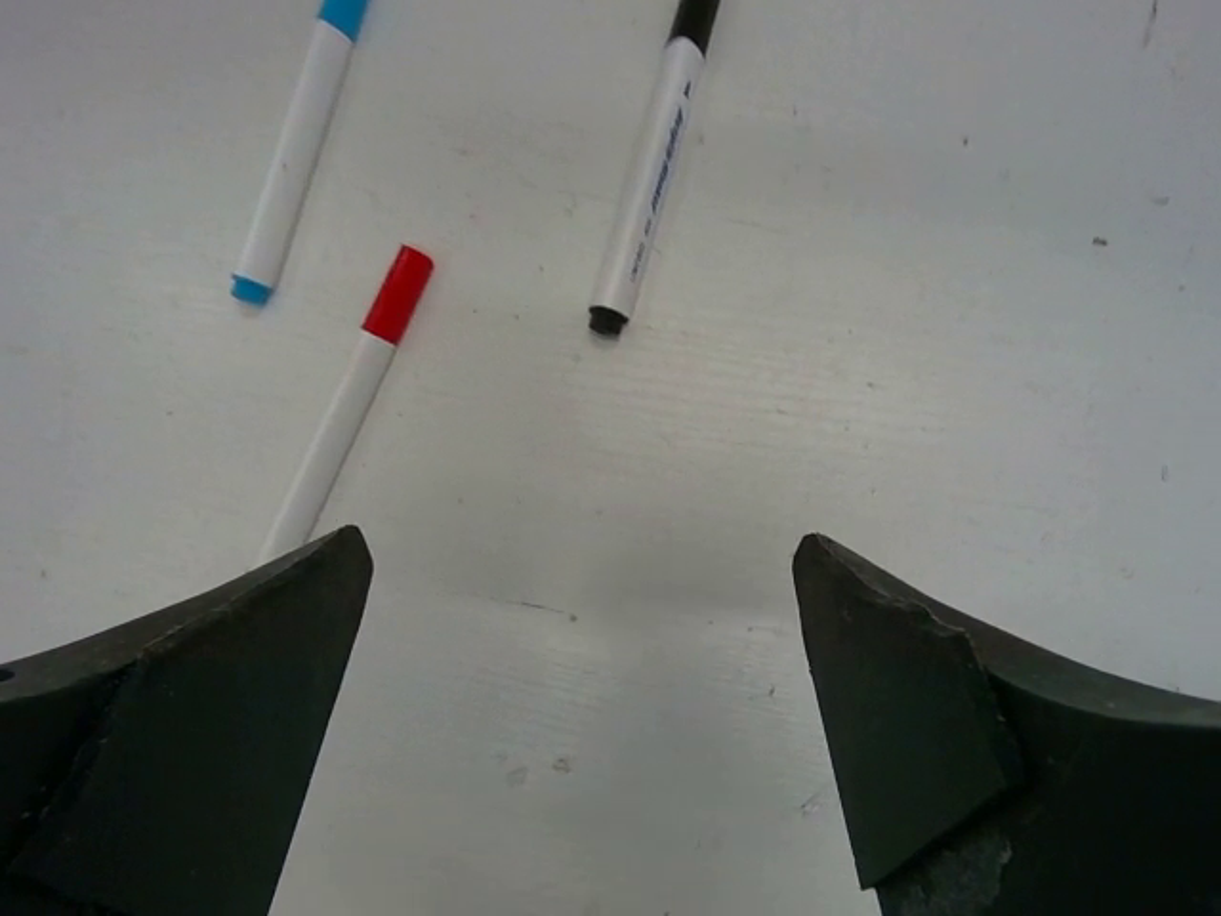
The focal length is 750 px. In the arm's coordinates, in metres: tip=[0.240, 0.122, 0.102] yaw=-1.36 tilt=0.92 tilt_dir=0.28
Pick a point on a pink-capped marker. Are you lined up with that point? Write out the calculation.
Pink-capped marker: at (388, 319)
Going straight down, the gripper lands at: (618, 529)
Error right in the image: about -0.073 m
Error up in the image: about 0.067 m
Image right, in the arm's axes = (cos(yaw), sin(yaw)) = (cos(-1.36), sin(-1.36)) = (0.209, -0.978)
Image up, in the arm's axes = (-sin(yaw), cos(yaw)) = (0.978, 0.209)
Move = error right * image right + error up * image up = -0.073 * (0.209, -0.978) + 0.067 * (0.978, 0.209) = (0.050, 0.085) m
Goal = tip + move = (0.240, 0.122) + (0.050, 0.085) = (0.290, 0.207) m
Length of the move = sqrt(0.050^2 + 0.085^2) = 0.099 m
Lined up (within 0.02 m)? 0.099 >= 0.02, so no
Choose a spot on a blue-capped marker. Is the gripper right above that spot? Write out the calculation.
Blue-capped marker: at (336, 29)
Going straight down, the gripper lands at: (618, 529)
Error right in the image: about -0.090 m
Error up in the image: about 0.160 m
Image right, in the arm's axes = (cos(yaw), sin(yaw)) = (cos(-1.36), sin(-1.36)) = (0.209, -0.978)
Image up, in the arm's axes = (-sin(yaw), cos(yaw)) = (0.978, 0.209)
Move = error right * image right + error up * image up = -0.090 * (0.209, -0.978) + 0.160 * (0.978, 0.209) = (0.138, 0.121) m
Goal = tip + move = (0.240, 0.122) + (0.138, 0.121) = (0.378, 0.243) m
Length of the move = sqrt(0.138^2 + 0.121^2) = 0.184 m
Lined up (within 0.02 m)? 0.184 >= 0.02, so no
